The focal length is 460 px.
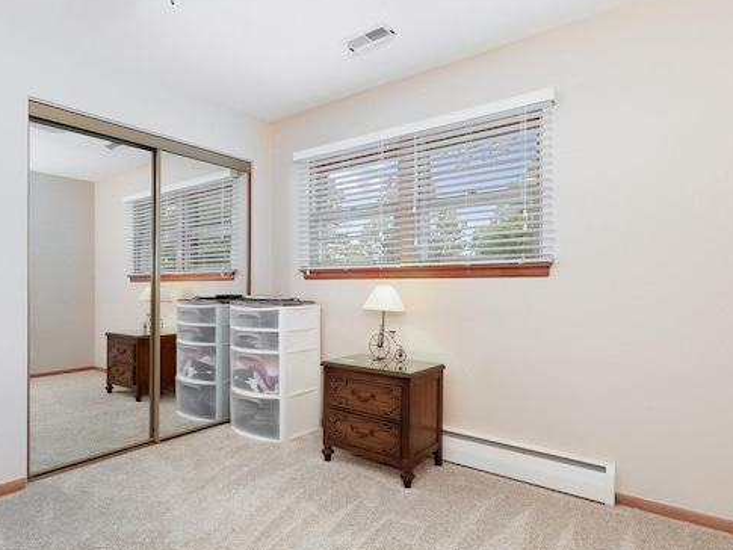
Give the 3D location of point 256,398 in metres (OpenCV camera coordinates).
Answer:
(-0.82, 0.92, 3.33)

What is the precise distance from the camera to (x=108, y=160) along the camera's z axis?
9.94ft

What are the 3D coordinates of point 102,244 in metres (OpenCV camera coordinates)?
(-1.78, -0.21, 3.02)

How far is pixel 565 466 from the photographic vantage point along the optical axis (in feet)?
8.17

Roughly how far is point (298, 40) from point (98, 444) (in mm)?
2878

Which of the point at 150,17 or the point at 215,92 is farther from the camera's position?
the point at 215,92

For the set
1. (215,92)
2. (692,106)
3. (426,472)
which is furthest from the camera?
(215,92)

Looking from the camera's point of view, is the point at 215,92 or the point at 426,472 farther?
the point at 215,92

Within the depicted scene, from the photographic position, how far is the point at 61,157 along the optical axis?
9.02 feet

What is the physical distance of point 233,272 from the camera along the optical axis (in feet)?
12.6

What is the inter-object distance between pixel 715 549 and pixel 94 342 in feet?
11.6

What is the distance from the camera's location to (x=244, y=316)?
3429 millimetres

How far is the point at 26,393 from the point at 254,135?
2.57 m

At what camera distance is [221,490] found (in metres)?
2.44

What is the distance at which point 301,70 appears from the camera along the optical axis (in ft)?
10.2

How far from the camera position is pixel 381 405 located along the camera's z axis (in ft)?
8.84

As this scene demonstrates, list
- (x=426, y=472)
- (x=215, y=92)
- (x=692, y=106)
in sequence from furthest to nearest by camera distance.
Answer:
1. (x=215, y=92)
2. (x=426, y=472)
3. (x=692, y=106)

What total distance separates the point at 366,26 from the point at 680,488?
9.54 ft

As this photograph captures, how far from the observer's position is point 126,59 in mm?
2911

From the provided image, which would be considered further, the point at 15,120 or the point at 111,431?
the point at 111,431

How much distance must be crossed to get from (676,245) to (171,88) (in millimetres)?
3341

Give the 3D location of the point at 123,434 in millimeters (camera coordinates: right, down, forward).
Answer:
(-1697, 1112, 3094)

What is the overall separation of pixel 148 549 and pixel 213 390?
5.78 ft
